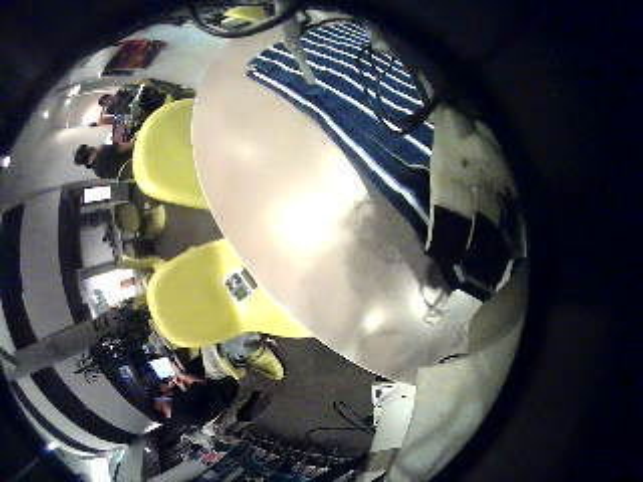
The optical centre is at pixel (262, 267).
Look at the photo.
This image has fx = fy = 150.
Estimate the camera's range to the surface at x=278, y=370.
1243 mm, roughly.
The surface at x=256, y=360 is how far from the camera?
Close to 1227 mm.
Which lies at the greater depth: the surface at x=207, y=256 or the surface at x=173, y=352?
The surface at x=173, y=352 sits farther back.
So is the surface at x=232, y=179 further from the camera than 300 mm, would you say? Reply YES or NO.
NO
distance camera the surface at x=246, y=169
Roughly 180 mm from the viewpoint.
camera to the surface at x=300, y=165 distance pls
140 mm, roughly.
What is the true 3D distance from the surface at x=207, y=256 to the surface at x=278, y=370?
About 1239 mm, straight-line.
